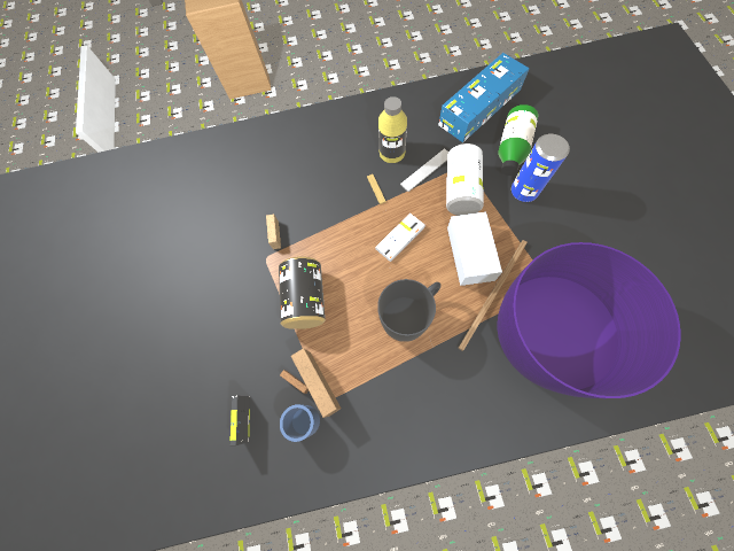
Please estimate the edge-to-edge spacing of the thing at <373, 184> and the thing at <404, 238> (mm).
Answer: 56 mm
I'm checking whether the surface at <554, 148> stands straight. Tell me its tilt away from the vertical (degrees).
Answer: 90°
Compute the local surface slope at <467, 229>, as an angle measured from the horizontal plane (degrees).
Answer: 0°
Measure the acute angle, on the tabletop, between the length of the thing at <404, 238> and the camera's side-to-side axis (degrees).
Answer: 46°
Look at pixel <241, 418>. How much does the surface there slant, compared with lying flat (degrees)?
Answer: 88°
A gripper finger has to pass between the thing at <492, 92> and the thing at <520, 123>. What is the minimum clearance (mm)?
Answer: 31 mm
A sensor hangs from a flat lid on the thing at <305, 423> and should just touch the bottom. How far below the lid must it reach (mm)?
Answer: 54 mm
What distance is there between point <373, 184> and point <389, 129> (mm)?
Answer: 111 mm
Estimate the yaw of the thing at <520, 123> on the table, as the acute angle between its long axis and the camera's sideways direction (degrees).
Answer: 71°
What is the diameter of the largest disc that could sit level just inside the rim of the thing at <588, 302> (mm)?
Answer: 213 mm
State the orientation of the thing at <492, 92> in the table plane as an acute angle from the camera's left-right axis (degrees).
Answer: 45°
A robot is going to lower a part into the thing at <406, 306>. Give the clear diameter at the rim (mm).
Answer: 86 mm
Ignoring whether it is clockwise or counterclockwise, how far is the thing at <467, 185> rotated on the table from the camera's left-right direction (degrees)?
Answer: 85°
